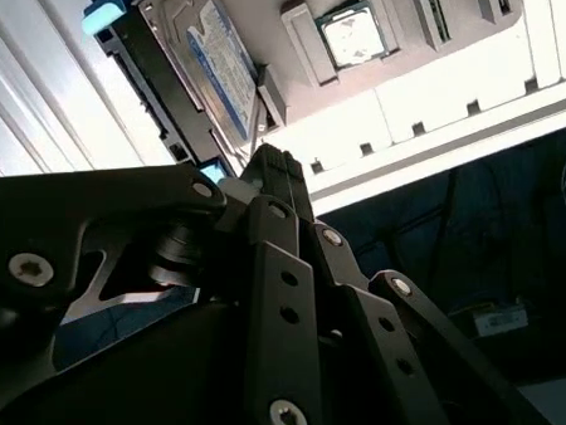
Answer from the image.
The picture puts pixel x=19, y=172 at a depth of 39.0 cm.
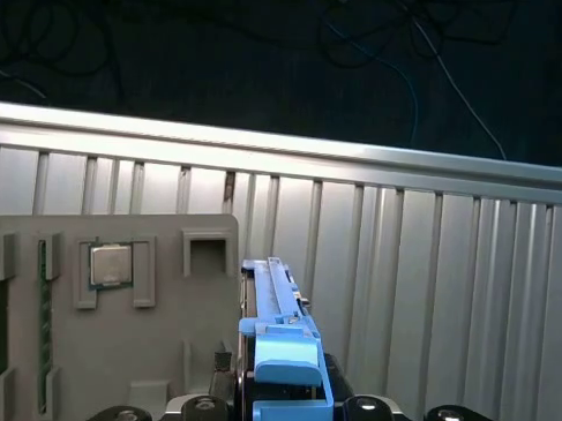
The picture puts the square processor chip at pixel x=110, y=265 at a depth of 36.9 cm.
